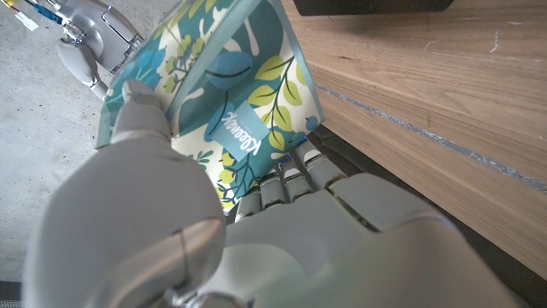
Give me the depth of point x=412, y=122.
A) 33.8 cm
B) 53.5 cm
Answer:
A) 33.8 cm
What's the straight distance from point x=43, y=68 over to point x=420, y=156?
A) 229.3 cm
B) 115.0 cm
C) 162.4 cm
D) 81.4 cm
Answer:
B) 115.0 cm
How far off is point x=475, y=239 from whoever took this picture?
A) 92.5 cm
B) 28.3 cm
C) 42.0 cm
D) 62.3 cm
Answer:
C) 42.0 cm
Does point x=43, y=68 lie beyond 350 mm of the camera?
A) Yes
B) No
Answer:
A) Yes
